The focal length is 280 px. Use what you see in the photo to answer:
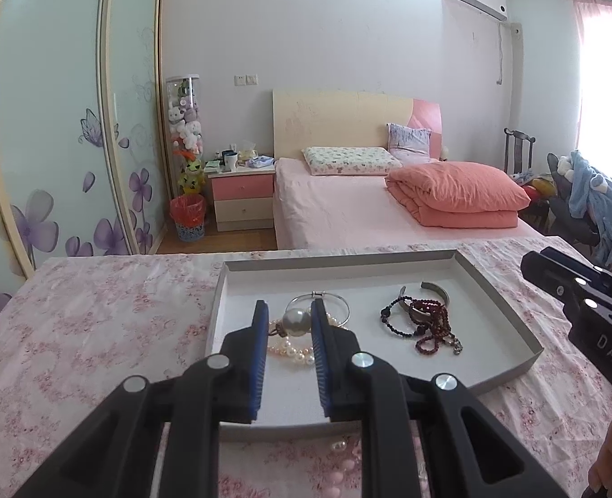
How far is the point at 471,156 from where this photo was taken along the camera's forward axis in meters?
2.378

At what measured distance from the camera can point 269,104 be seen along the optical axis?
1.904 m

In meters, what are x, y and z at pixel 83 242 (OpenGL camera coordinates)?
(-0.962, 0.021, -0.920)

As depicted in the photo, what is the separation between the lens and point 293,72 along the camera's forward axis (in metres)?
1.804

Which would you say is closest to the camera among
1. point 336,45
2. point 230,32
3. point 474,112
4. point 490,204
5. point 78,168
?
point 78,168

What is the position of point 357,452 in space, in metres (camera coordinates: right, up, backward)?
(0.040, -0.148, -0.160)

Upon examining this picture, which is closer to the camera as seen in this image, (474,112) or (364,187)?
(364,187)

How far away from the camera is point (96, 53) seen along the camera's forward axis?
0.787 meters

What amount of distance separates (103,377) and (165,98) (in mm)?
2110

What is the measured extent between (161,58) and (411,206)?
81.00 inches

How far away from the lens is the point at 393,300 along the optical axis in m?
0.317

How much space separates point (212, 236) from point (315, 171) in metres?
0.871

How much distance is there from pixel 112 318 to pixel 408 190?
1.407 metres

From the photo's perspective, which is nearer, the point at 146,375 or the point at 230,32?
the point at 146,375

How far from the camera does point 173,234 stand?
1.938 meters

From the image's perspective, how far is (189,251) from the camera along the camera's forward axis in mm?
1747

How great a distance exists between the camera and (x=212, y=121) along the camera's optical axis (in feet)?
6.183
